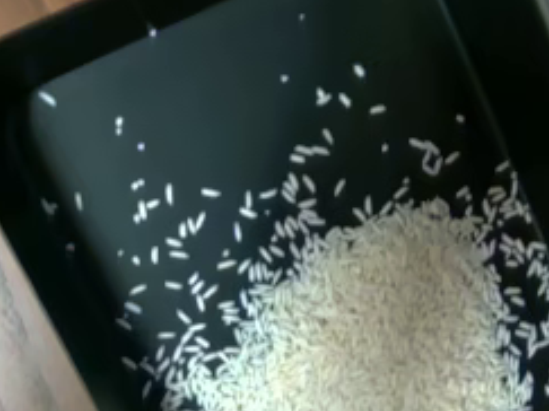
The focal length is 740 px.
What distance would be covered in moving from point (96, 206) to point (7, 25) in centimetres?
6.9

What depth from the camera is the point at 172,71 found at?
26.0 cm

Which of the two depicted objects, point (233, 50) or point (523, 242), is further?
point (523, 242)

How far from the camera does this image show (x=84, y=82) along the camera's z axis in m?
0.254

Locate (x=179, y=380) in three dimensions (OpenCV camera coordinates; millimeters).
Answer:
(-35, 64, 263)

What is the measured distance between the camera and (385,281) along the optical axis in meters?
0.276

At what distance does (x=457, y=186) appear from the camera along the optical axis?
28.1 cm

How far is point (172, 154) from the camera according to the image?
0.260m

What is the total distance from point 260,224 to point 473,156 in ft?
0.280

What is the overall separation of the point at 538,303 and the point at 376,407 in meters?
0.076

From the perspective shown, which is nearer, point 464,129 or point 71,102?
point 71,102

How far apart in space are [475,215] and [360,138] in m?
0.054

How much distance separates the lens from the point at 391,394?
27.7cm

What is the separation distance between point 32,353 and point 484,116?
0.619ft

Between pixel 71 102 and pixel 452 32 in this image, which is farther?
pixel 452 32

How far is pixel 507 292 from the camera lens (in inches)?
11.26

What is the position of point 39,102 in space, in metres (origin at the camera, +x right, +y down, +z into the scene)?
(-0.081, -0.035, 0.252)

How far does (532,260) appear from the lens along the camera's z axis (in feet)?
0.946

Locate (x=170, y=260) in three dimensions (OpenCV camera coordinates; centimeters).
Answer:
(-3.7, 2.0, 26.1)

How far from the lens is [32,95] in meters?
0.251

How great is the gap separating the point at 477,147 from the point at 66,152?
152 millimetres
